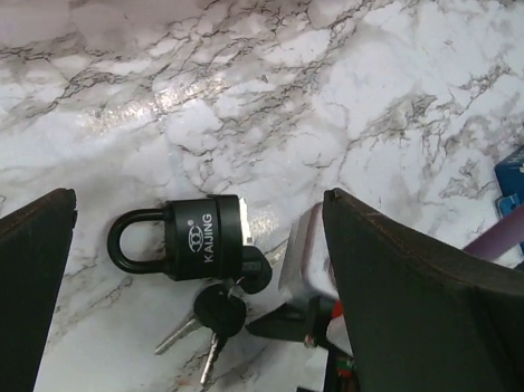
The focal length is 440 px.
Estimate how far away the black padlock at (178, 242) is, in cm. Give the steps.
Actual size ≈ 5.0 cm
Opposite edges: (177, 201), (179, 279)
Size in the image = √((179 − 177)² + (279 − 201)²) = 78 px
Depth = focal length × actual size ÷ size in the image = 440 × 5.0 ÷ 78 = 28.2 cm
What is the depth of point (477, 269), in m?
0.08
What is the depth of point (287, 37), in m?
0.37
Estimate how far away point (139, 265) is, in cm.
27.8
